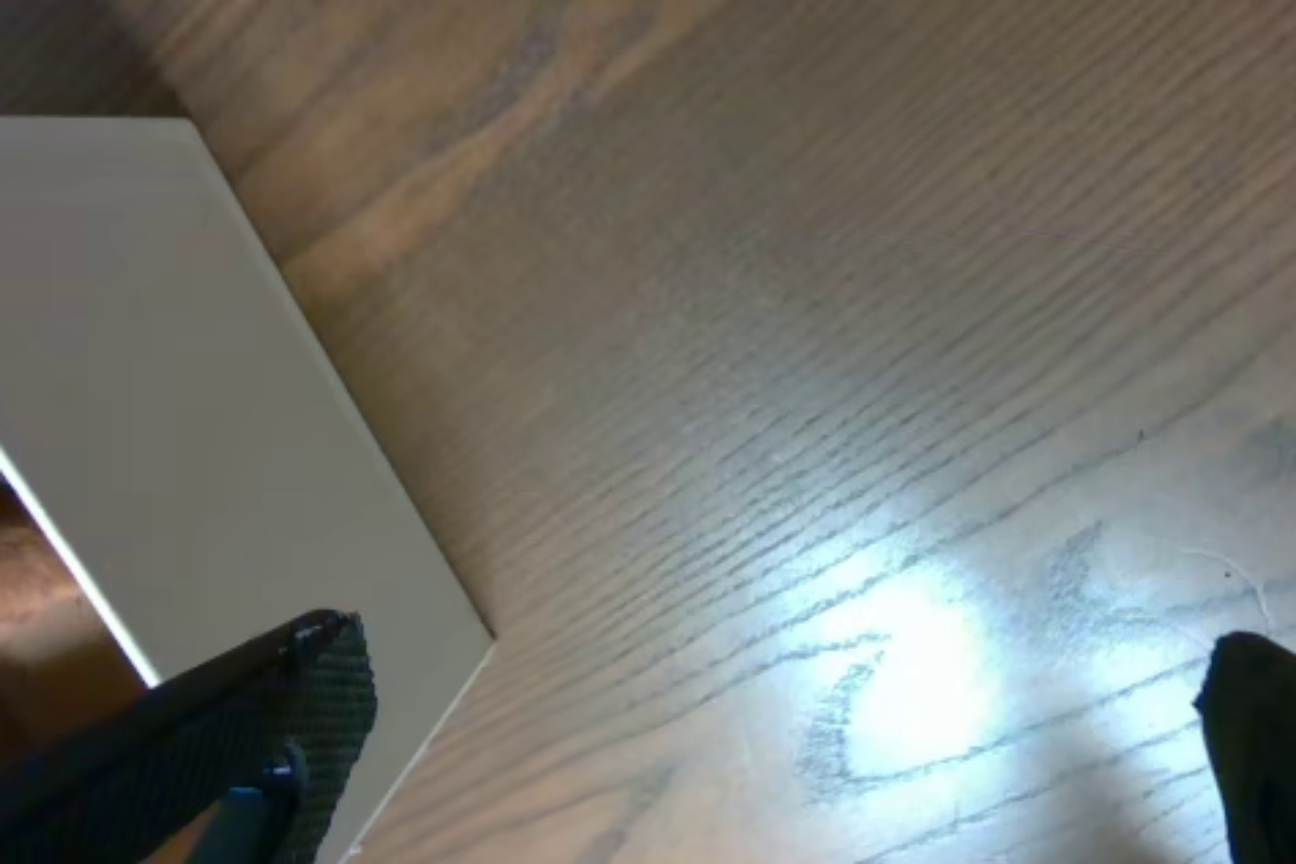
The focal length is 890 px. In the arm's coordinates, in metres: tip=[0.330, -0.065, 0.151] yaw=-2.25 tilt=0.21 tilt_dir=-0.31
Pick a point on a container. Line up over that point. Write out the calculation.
Container: pixel (159, 348)
Where the gripper would land: (828, 360)
Gap right in the picture ≈ -0.156 m
Gap up in the picture ≈ 0.014 m
Picture right, in the arm's axes = (cos(yaw), sin(yaw)) = (cos(-2.25), sin(-2.25)) = (-0.628, -0.778)
Picture up, in the arm's axes = (-sin(yaw), cos(yaw)) = (0.778, -0.628)
Move = gap right × picture right + gap up × picture up = -0.156 × (-0.628, -0.778) + 0.014 × (0.778, -0.628) = (0.109, 0.113) m
New position = tip + move = (0.330, -0.065) + (0.109, 0.113) = (0.439, 0.048) m
Distance to move = √(0.109² + 0.113²) = 0.157 m
Already lined up (within 0.02 m)? 0.157 ≥ 0.02, so no
